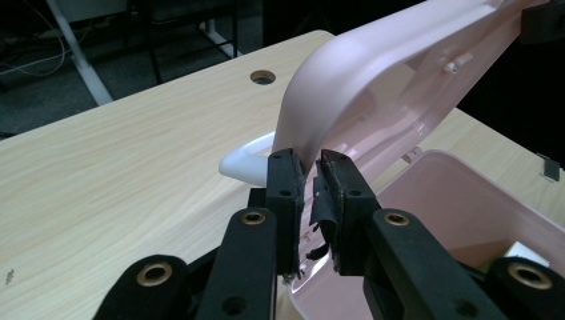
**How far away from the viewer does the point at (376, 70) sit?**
0.093 metres

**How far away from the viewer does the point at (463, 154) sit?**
0.468 metres

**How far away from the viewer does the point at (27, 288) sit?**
0.294 metres

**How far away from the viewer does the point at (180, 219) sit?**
0.356 metres

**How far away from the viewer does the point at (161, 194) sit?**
0.377 metres

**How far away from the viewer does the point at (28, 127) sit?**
1.250 metres

